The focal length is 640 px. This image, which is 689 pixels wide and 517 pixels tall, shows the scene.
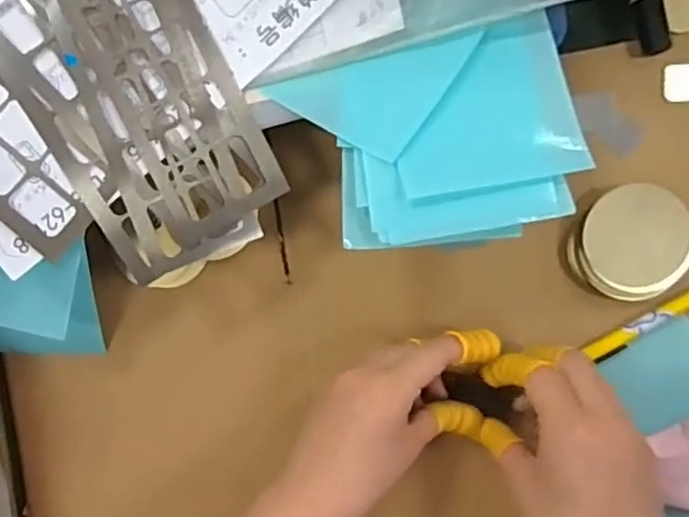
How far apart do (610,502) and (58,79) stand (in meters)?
0.37

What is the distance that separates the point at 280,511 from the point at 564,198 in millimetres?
221

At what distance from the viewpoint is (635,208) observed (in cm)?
41.9

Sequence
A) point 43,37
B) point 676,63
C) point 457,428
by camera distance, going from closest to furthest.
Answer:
point 43,37 < point 457,428 < point 676,63

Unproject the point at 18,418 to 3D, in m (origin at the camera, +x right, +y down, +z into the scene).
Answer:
(-0.231, 0.113, 0.413)

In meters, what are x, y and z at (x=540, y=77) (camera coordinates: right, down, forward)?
(0.096, -0.091, 0.359)

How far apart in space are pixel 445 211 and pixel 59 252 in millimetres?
213

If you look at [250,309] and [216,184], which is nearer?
[216,184]

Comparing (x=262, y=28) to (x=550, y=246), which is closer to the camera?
(x=262, y=28)

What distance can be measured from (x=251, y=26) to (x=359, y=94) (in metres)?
0.07

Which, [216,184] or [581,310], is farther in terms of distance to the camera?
[581,310]

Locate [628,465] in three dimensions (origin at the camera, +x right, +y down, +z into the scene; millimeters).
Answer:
(139, 105, 344)

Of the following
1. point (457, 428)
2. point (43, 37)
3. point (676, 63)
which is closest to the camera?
point (43, 37)

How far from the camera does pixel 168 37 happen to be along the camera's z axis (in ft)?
1.17

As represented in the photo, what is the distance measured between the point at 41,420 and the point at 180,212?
0.20 meters

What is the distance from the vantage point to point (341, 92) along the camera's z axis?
363mm

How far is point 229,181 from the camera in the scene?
1.186ft

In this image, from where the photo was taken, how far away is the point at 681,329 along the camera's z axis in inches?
17.02

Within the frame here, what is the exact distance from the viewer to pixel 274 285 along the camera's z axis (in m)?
0.42

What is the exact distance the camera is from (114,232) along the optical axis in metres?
0.35

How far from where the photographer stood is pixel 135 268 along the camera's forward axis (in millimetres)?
355

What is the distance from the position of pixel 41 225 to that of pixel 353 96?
0.19 meters

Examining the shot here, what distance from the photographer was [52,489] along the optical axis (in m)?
0.42
